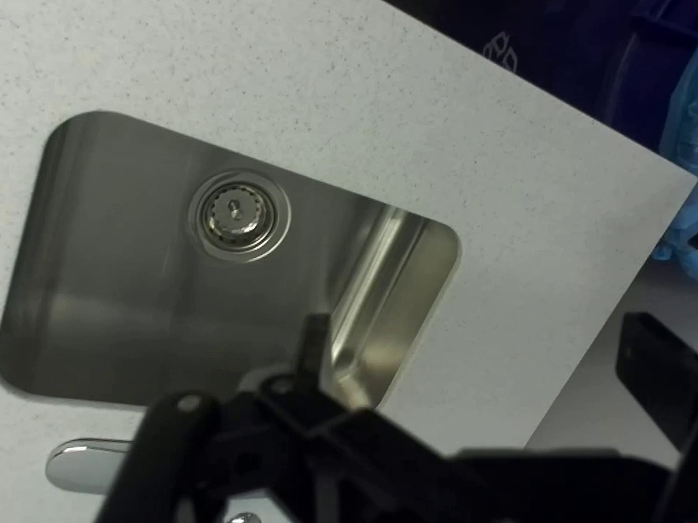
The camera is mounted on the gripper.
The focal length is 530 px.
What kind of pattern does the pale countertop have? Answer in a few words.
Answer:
Small scattered speckles
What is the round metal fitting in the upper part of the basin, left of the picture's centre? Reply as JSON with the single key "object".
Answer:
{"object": "drain strainer"}
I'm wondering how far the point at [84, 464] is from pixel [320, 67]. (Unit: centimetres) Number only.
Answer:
42.0
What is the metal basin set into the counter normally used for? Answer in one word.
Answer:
Washing
